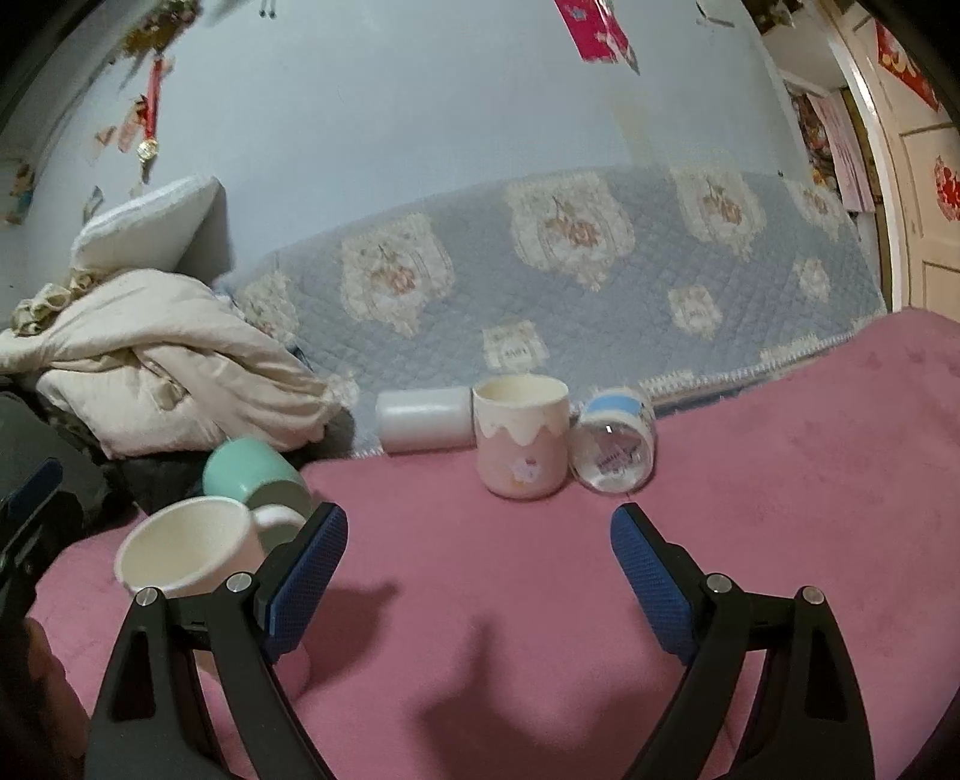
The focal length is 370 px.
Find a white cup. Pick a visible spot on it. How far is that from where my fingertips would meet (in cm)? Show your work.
Where the fingertips would meet: pixel (482, 506), depth ≈ 12.9 cm
White cup: pixel (423, 418), depth ≈ 41.4 cm
Forward = object depth - fingertip depth = 41.4 - 12.9 = 28.5 cm
Right of the fingertips ≈ -6.5 cm
Down from the fingertips ≈ -2.1 cm
Distance = √(forward² + right² + down²) = √(28.5² + (-6.5)² + (-2.1)²) = 29.3 cm
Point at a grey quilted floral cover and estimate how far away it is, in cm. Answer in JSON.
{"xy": [570, 288], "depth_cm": 51.7}
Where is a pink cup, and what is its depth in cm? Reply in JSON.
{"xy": [520, 444], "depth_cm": 29.1}
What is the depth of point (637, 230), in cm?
49.4
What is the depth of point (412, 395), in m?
0.426
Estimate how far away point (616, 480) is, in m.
0.312
